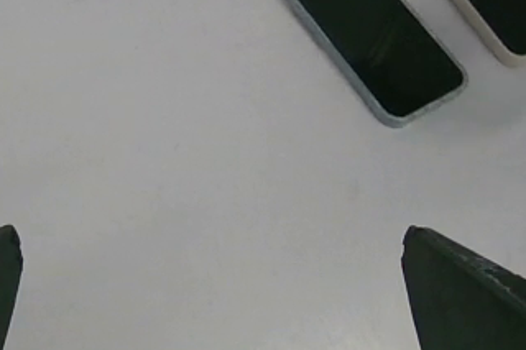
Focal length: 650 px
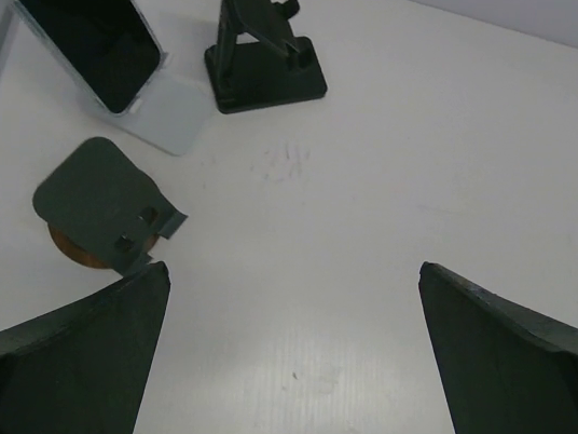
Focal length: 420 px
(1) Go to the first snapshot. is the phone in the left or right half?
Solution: Right.
